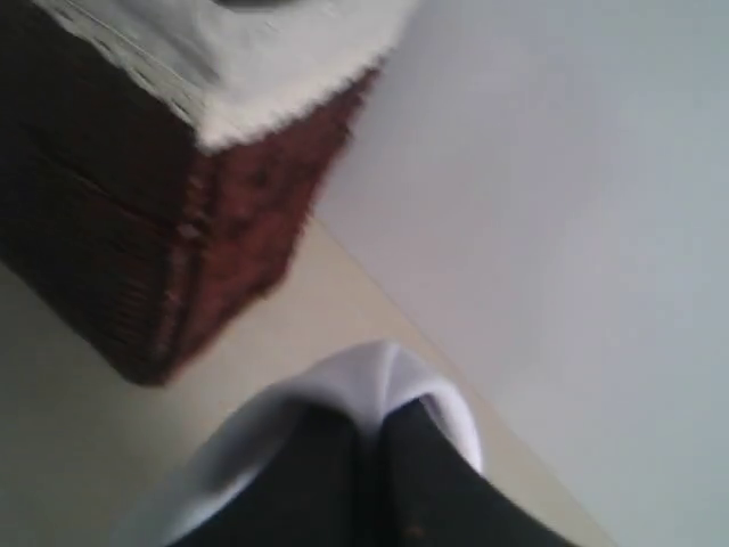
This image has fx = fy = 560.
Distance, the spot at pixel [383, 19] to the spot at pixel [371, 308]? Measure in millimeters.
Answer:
344 millimeters
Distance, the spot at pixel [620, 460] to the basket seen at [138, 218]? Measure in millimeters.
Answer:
448 millimeters
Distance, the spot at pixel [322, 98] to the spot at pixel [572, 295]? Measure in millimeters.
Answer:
263 millimeters
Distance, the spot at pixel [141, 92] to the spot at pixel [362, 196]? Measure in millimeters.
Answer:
349 millimeters
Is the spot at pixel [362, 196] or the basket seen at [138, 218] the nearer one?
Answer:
the basket seen at [138, 218]
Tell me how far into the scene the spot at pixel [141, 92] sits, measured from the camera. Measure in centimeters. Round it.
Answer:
30 centimeters
